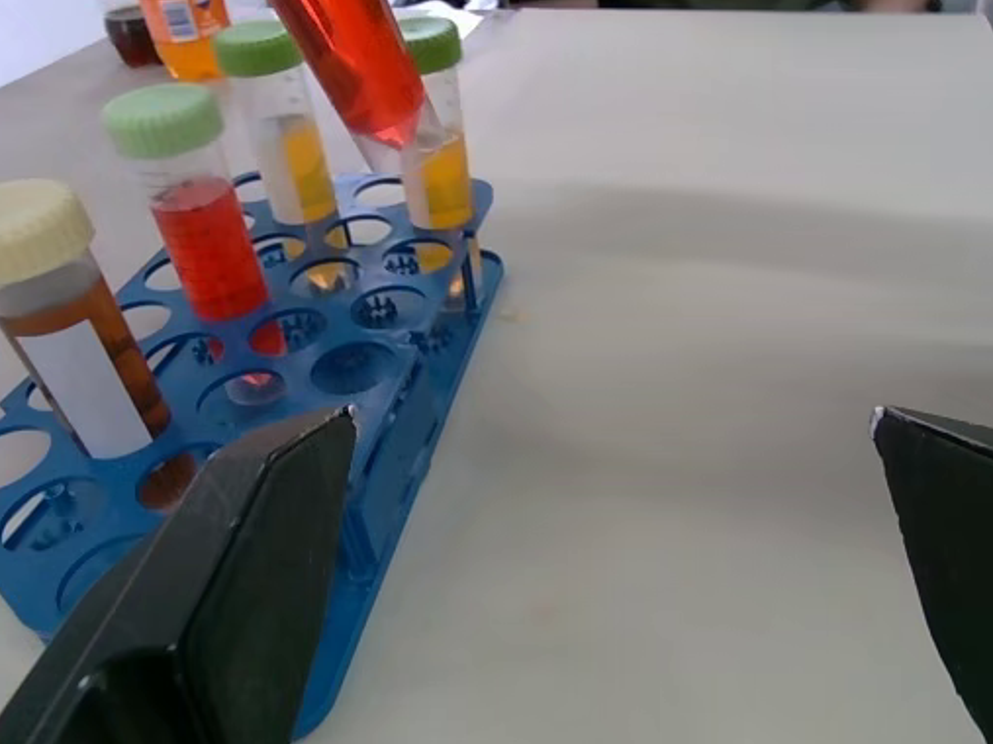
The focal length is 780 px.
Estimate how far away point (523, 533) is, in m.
0.26
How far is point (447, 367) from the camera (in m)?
0.31
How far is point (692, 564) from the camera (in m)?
0.24
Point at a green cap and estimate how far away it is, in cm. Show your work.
Pixel: (173, 118)
Edges: (111, 135), (216, 105)
Size in pixels = √((216 - 111)² + (135 - 105)²) = 109 px
Physical size ≈ 3.3 cm
Depth = focal length · physical size / size in pixels = 780 · 3.3 / 109 = 23.6 cm
